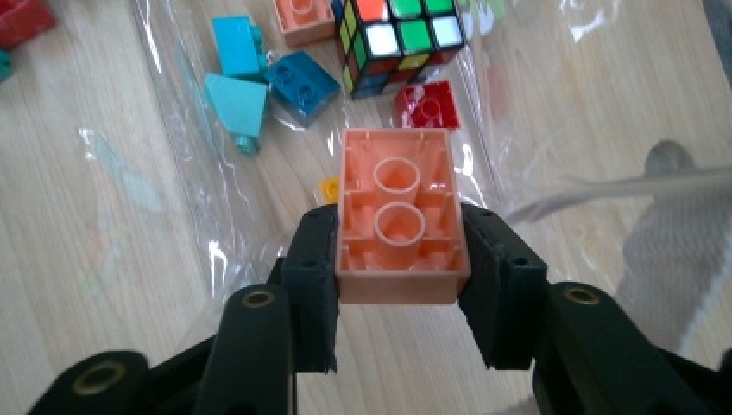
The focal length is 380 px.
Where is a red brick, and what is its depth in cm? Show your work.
Position in the image: (427, 104)
Edges: (395, 114), (455, 104)
Apparent size = √((455 - 395)² + (114 - 104)²) = 61 px
Physical size ≈ 3.8 cm
Depth = focal length × physical size / apparent size = 380 × 3.8 / 61 = 23.7 cm
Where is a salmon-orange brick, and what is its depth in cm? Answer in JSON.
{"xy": [397, 215], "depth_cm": 9.1}
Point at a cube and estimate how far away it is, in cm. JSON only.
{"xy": [397, 35], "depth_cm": 19.0}
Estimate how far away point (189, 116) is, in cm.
22.0
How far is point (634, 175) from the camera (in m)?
0.286
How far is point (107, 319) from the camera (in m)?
0.205
